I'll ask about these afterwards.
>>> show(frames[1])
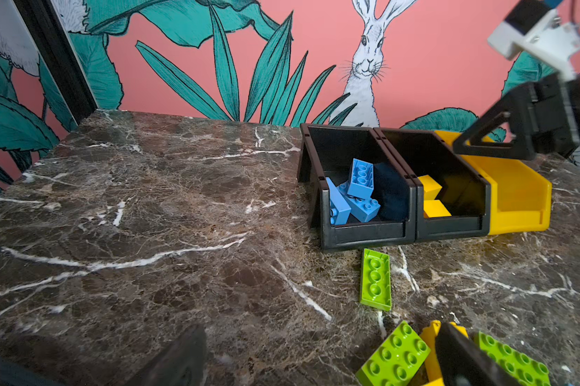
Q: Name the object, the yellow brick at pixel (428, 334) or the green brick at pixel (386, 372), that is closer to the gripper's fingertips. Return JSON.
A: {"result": "green brick"}
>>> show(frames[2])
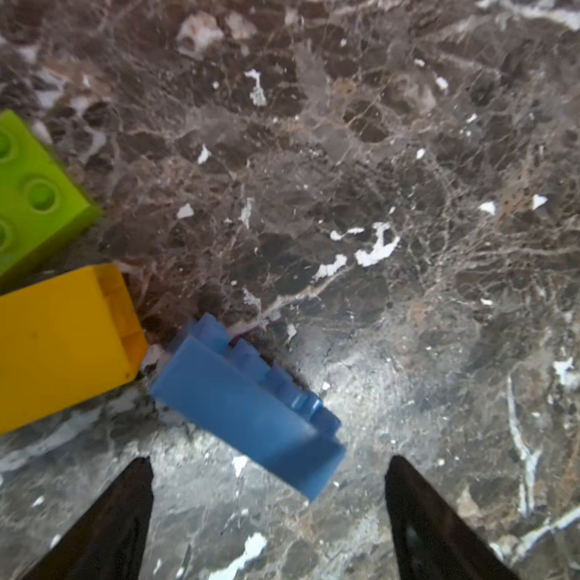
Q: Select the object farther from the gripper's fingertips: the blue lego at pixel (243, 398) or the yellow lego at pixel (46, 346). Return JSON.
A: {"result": "yellow lego"}
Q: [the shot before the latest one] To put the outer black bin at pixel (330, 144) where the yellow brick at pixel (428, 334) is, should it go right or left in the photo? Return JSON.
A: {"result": "right"}
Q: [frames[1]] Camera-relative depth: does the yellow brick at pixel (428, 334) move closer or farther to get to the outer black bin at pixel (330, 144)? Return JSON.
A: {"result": "farther"}
